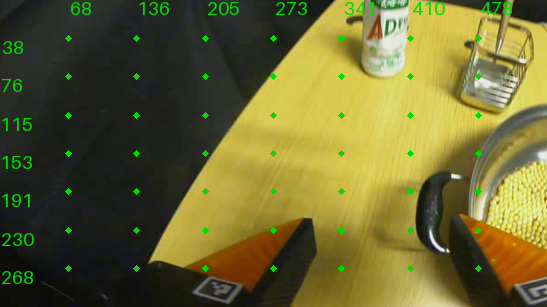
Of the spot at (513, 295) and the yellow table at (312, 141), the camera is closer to the spot at (513, 295).
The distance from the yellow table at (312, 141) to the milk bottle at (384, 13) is 7.5 inches.
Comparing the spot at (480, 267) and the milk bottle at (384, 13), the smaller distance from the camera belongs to the spot at (480, 267).
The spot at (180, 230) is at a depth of 12.1 inches.
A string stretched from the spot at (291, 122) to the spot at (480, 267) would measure 11.6 inches.
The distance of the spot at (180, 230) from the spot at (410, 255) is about 9.3 inches.
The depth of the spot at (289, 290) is 4.7 inches.
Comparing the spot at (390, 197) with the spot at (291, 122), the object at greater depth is the spot at (291, 122).
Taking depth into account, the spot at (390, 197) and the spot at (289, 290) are 7.7 inches apart.
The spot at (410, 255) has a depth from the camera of 9.4 inches.
